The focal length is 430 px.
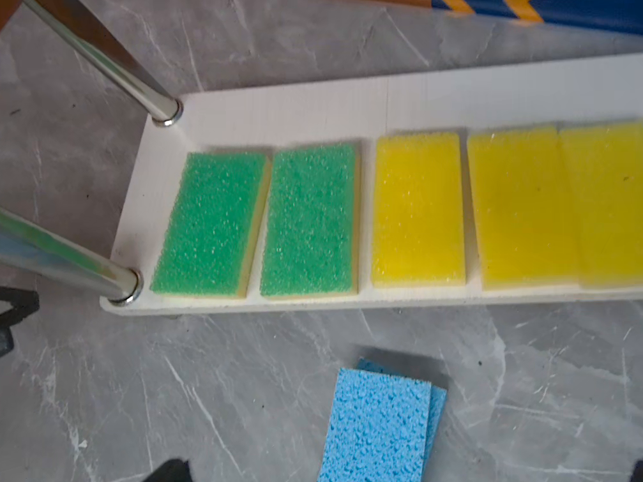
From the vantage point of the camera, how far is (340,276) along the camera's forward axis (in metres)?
0.32

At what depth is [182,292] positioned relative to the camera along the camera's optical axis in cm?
35.4

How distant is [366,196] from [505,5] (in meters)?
0.31

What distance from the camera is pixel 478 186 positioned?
0.30 metres

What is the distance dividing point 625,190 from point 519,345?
143 millimetres

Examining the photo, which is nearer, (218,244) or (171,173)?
(218,244)

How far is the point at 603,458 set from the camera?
28.7 cm

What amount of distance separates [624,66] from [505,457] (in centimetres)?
31.9

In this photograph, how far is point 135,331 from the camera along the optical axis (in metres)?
0.46

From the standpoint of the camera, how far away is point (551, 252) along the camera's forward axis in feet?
0.88

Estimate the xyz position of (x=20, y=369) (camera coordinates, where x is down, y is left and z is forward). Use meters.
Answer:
(0.113, 0.274, 0.480)

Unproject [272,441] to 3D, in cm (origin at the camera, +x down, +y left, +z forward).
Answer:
(15.6, 3.7, 37.7)

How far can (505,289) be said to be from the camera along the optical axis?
29.1cm

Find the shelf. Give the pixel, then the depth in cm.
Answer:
(414, 93), 37.4 cm

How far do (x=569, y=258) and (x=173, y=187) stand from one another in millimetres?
334

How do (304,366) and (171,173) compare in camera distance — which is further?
(171,173)

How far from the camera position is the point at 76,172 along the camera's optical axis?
55.4 cm

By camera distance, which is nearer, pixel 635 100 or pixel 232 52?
pixel 635 100
